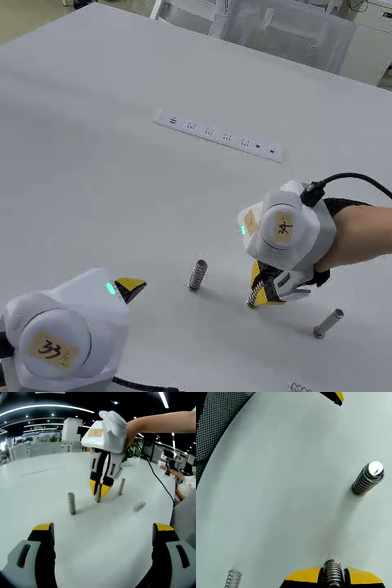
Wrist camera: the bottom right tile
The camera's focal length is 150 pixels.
Prompt: How far away from the viewer does point (238, 511) sit? Roughly is fine.
Response: 0.17 m

Prompt: the depth at the loose spring at (230, 586)? Roughly is fine.
Response: 0.14 m

Prompt: I'd like the distance from the camera to point (381, 550). Roughly is fine.
Response: 0.12 m

Prompt: Calculate the distance from point (381, 550) to the loose spring at (230, 586). Roughly is fine.
Response: 0.18 m

Prompt: Roughly how far is point (216, 507) from point (268, 478) in the actual scene? Roughly is fine.
Response: 0.08 m

Prompt: From this vantage point, how far off is point (211, 541)? Roughly is fine.
Response: 0.17 m

Prompt: Which is the closer of the two, point (216, 507) or point (283, 545)?
Response: point (283, 545)

Prompt: Please report the distance between the lens and point (268, 478). Roughly is fine.
Response: 0.17 m

